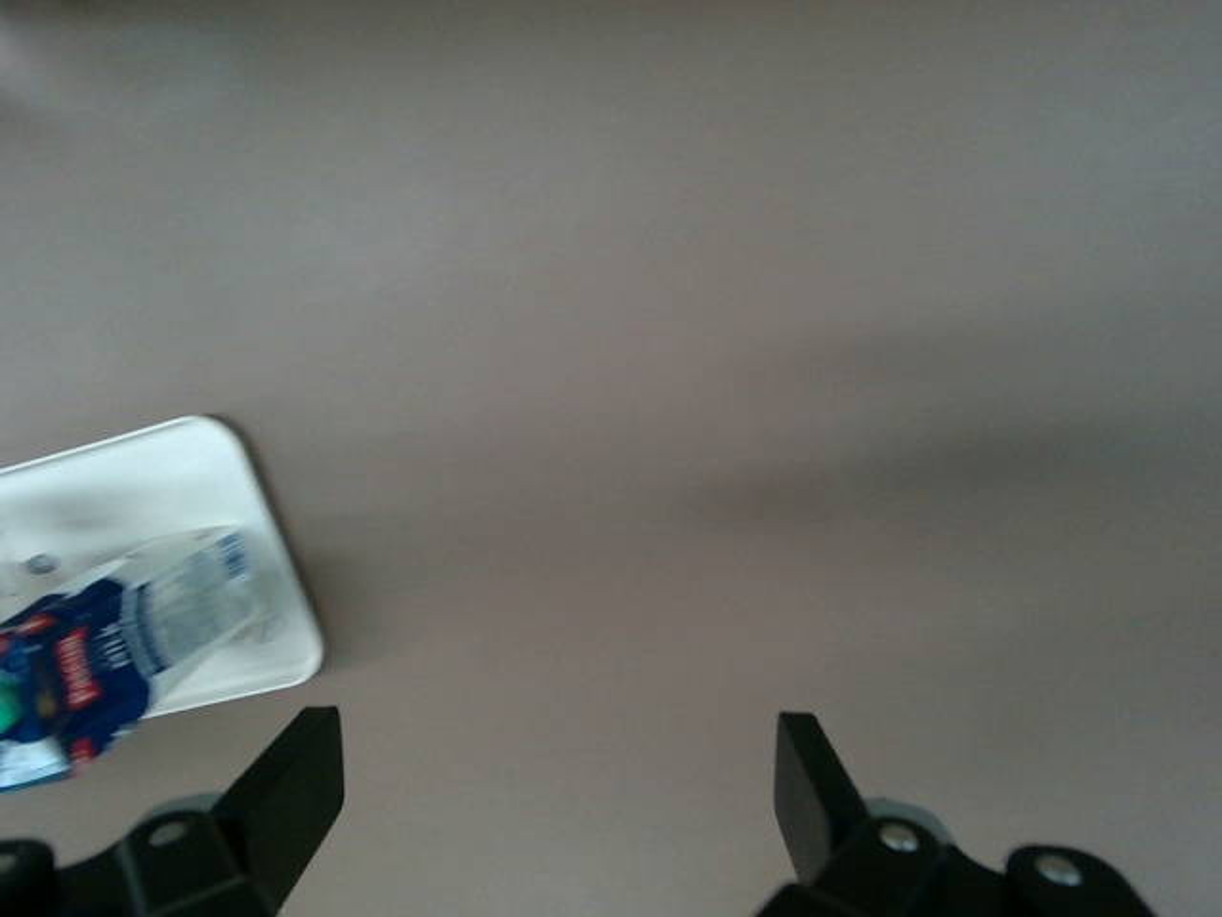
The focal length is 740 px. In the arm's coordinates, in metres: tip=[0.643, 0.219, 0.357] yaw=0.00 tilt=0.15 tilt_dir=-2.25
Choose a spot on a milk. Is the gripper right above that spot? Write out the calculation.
Milk: at (115, 640)
Where the gripper would land: (641, 432)
Offset right in the picture ≈ -0.295 m
Offset up in the picture ≈ -0.097 m
Picture right, in the arm's axes = (cos(yaw), sin(yaw)) = (cos(0.00), sin(0.00)) = (1.000, 0.000)
Picture up, in the arm's axes = (-sin(yaw), cos(yaw)) = (0.000, 1.000)
Move = offset right × picture right + offset up × picture up = -0.295 × (1.000, 0.000) + (-0.097) × (0.000, 1.000) = (-0.295, -0.097) m
New position = tip + move = (0.643, 0.219) + (-0.295, -0.097) = (0.348, 0.122) m
Length of the move = √((-0.295)² + (-0.097)²) = 0.311 m
Lined up (within 0.02 m)? 0.311 ≥ 0.02, so no
